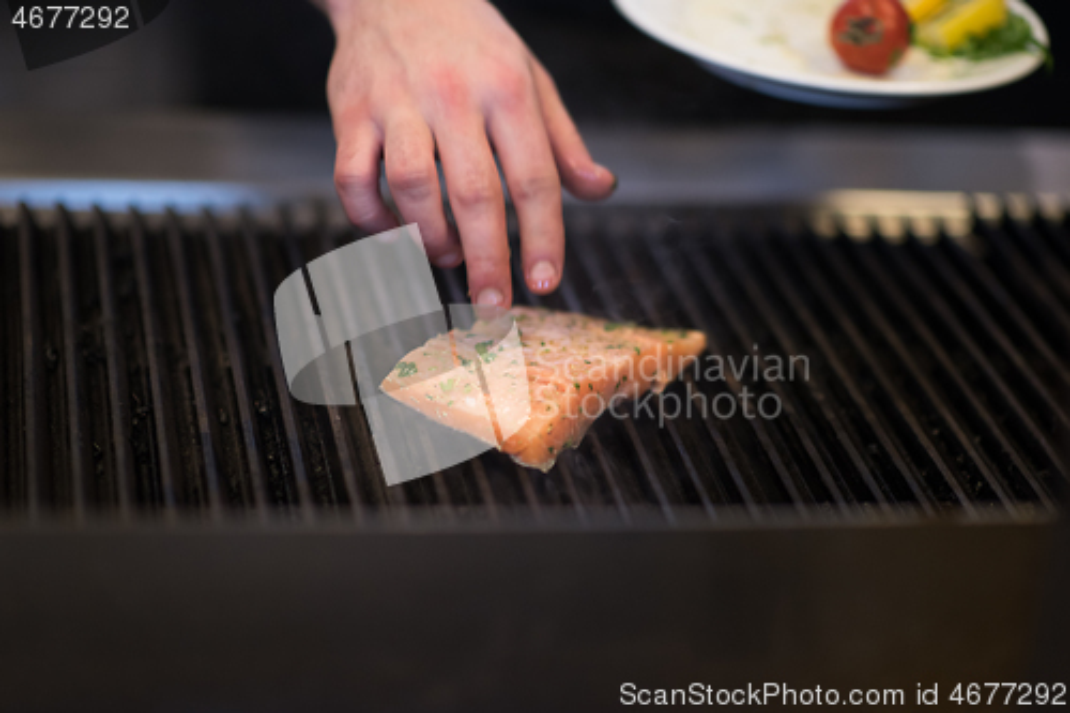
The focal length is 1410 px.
Question: At what distance from the camera does the grilled salmon fillet at (536, 375) appear?
Answer: 0.567m

Question: what depth is the chopped green herb garnish at (996, 43) at
Answer: 0.669m

Question: gripper aperture needed for the grilled salmon fillet at (536, 375)?
Answer: 0.064m

Question: how long is the chopped green herb garnish at (996, 43) actually, not in the image
Answer: 0.057m

Question: So how far is the chopped green herb garnish at (996, 43) from the grilled salmon fillet at (536, 375)?
Answer: 0.287m

